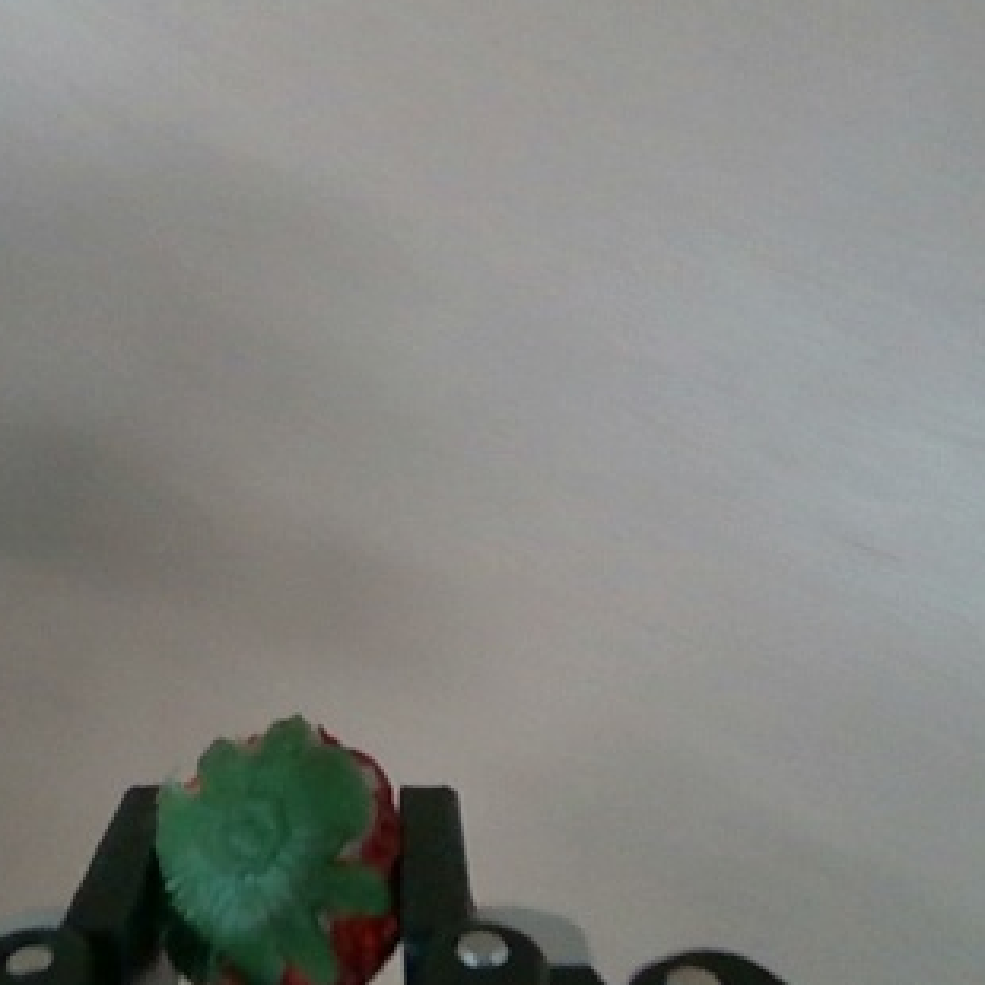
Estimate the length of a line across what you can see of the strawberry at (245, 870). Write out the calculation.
Real span: about 2.5 cm
Edges: (163, 870), (395, 870)
Span in pixels = 395 - 163 = 232 px
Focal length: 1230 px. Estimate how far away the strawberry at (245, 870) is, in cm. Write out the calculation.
Depth = focal length * real span / span in pixels = 1230 * 2.5 / 232 = 13.3 cm
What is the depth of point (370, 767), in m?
0.144
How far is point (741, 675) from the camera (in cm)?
26.9
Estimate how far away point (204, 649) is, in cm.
27.7
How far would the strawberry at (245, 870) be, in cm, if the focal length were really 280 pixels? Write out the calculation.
Depth = focal length * real span / span in pixels = 280 * 2.5 / 232 = 3.0 cm
